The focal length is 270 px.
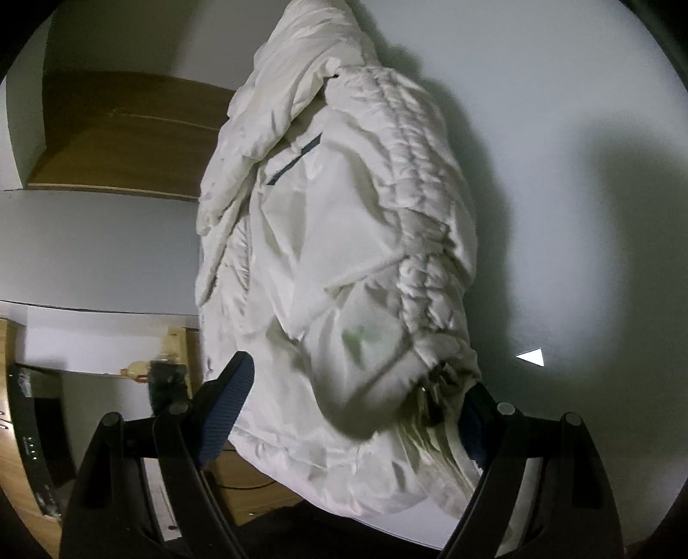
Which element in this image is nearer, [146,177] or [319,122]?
[319,122]

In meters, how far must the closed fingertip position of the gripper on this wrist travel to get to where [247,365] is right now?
0.050

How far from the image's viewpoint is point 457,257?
93 mm

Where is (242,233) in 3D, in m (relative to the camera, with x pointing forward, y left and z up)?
(0.293, 0.119, 0.064)

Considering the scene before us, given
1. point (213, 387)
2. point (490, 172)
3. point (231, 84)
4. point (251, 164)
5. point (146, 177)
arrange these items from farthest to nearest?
1. point (231, 84)
2. point (146, 177)
3. point (251, 164)
4. point (490, 172)
5. point (213, 387)

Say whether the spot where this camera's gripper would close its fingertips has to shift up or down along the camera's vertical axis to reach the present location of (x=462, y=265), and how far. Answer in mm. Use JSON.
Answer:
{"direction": "up", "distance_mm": 45}

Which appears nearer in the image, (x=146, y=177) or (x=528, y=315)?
(x=528, y=315)

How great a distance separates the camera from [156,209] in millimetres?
862

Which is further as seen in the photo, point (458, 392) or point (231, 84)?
point (231, 84)

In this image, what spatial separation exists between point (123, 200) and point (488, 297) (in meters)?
1.248

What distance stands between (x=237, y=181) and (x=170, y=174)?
1.065 meters

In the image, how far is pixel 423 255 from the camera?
0.298ft

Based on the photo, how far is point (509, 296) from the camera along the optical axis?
0.321ft

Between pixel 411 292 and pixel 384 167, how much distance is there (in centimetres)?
5.2

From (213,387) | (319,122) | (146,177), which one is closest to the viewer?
(213,387)

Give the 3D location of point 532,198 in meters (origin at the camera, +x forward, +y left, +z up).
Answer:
(0.087, -0.081, 0.038)

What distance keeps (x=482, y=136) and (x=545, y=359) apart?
0.109 metres

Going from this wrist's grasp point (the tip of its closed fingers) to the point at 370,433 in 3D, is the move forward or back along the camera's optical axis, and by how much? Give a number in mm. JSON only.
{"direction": "back", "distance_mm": 41}

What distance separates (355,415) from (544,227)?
4.21 inches

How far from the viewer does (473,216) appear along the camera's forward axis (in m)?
0.098

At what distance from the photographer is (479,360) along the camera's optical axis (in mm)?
108

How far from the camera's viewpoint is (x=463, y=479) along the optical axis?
0.074 meters

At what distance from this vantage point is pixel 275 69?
151 mm

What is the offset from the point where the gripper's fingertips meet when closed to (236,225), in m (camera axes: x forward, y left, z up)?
(0.174, 0.133, 0.113)

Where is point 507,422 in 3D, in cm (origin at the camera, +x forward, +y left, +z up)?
(6.0, -4.9, -4.0)

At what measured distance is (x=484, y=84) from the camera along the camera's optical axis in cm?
9.7

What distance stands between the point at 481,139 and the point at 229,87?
2.042 m
